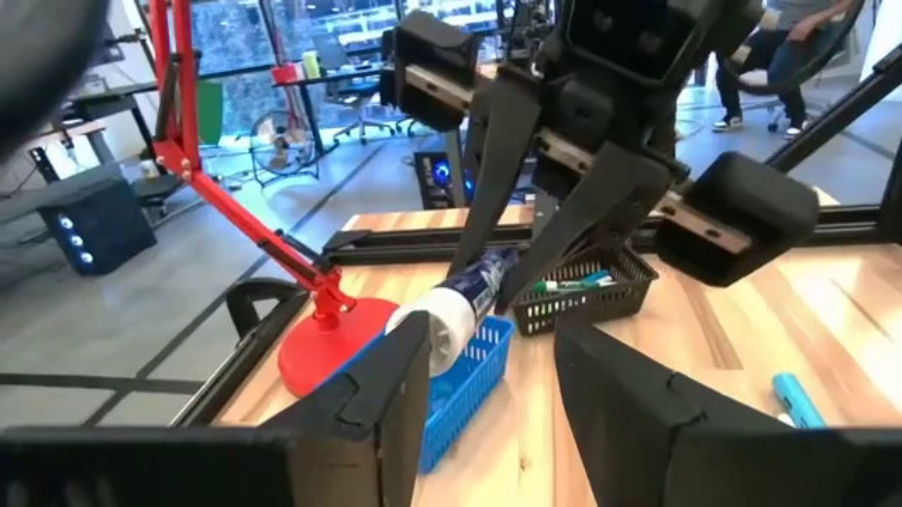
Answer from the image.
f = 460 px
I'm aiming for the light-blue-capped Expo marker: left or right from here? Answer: right
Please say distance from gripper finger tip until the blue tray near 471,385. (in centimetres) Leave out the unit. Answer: 27.5
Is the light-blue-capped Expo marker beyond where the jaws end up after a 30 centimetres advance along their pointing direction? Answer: No.
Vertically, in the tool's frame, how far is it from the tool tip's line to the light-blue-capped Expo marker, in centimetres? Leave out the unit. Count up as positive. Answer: -16.2
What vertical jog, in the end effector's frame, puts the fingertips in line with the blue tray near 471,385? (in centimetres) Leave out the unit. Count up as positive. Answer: -16.8
